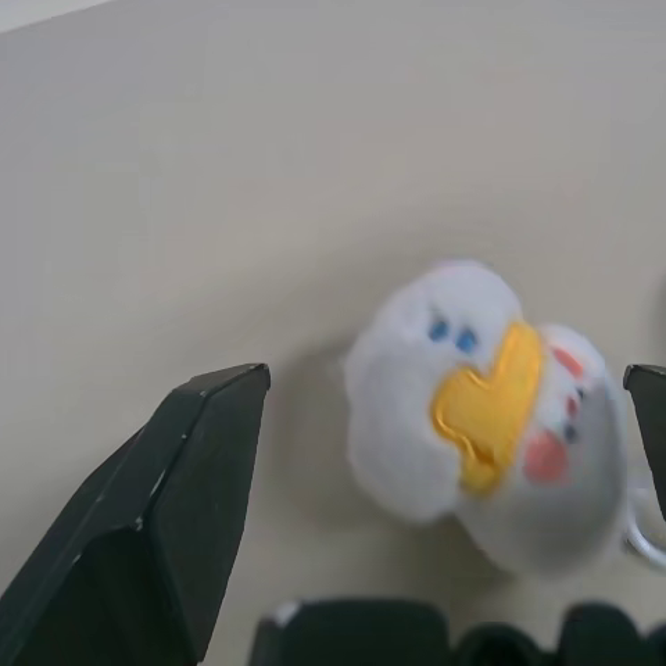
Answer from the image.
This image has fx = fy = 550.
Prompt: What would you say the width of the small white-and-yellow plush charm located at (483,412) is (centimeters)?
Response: 6.7 centimeters

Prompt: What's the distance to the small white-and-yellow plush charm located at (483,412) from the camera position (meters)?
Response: 0.104 meters

